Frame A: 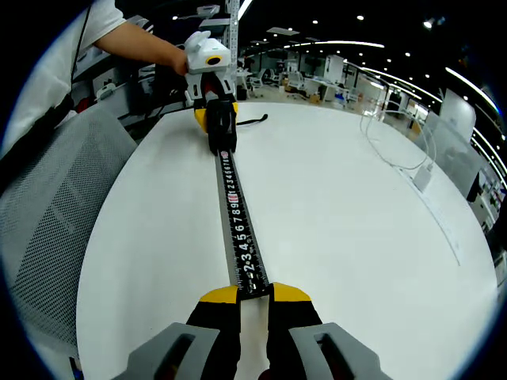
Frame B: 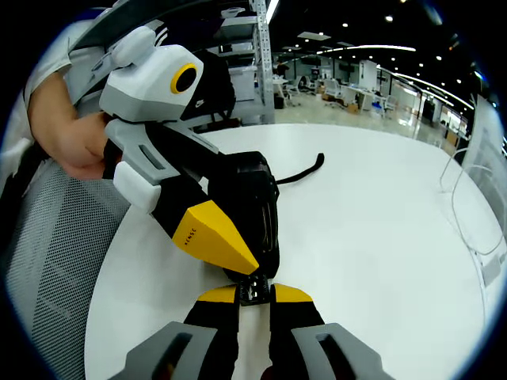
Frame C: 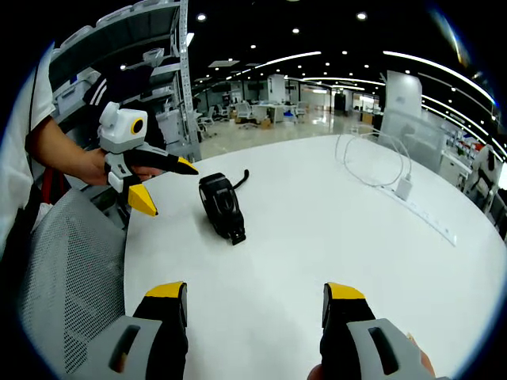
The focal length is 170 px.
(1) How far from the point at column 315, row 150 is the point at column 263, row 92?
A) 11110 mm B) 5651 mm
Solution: B
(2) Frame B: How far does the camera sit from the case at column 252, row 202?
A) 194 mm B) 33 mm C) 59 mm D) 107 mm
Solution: D
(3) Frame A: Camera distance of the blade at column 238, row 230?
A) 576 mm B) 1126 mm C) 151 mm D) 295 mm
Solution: C
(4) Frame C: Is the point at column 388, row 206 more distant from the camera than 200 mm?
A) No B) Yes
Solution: B
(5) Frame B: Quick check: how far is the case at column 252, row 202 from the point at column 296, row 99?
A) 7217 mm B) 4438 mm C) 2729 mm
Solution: B
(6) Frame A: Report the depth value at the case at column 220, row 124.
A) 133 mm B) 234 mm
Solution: B
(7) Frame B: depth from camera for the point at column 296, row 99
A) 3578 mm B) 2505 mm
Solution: A
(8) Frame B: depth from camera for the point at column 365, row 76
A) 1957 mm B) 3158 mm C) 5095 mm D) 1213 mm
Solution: B
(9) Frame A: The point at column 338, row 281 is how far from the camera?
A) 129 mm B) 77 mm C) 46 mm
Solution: A
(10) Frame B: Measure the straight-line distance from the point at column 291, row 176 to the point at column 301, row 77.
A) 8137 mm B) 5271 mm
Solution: B
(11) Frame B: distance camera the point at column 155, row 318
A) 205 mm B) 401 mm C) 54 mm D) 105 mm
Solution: D
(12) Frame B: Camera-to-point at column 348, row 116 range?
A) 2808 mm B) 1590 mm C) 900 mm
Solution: A
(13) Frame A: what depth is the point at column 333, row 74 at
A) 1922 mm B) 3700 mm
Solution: B
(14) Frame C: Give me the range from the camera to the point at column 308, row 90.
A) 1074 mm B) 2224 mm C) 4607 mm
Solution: C
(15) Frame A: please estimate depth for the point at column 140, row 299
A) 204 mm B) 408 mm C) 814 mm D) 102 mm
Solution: D
